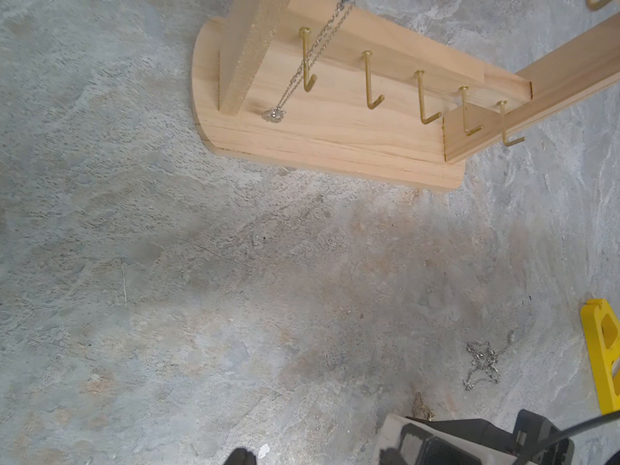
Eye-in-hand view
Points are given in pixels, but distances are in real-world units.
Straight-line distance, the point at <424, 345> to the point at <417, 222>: 0.102 meters.
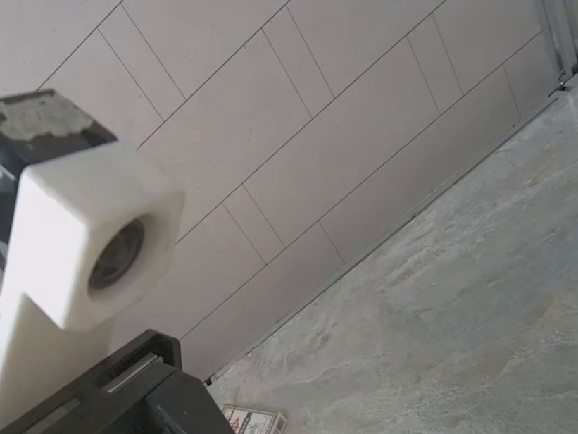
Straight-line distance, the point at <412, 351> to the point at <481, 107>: 0.401 meters.
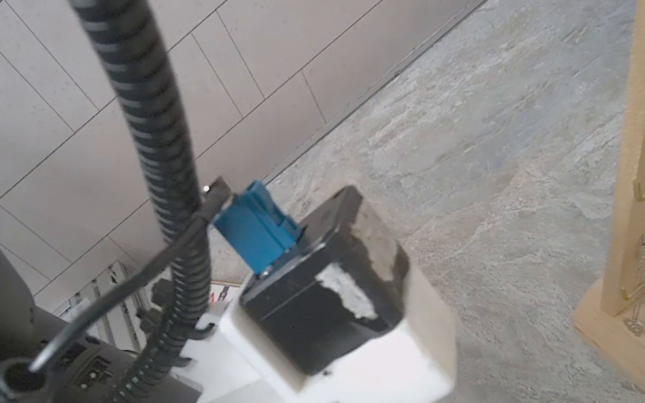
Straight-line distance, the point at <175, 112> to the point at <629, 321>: 0.374 meters.
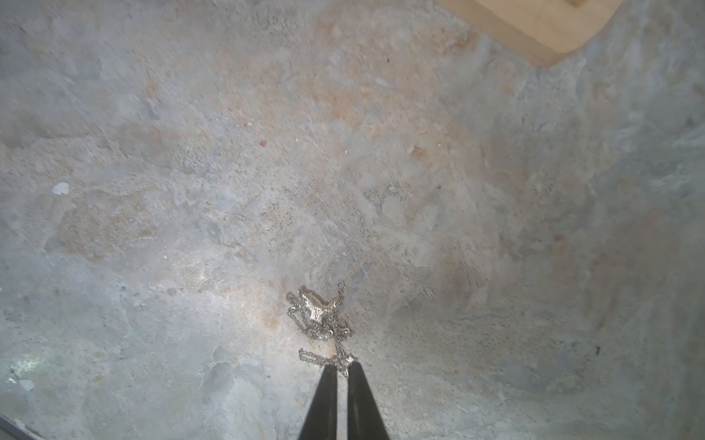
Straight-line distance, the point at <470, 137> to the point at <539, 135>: 0.041 meters.
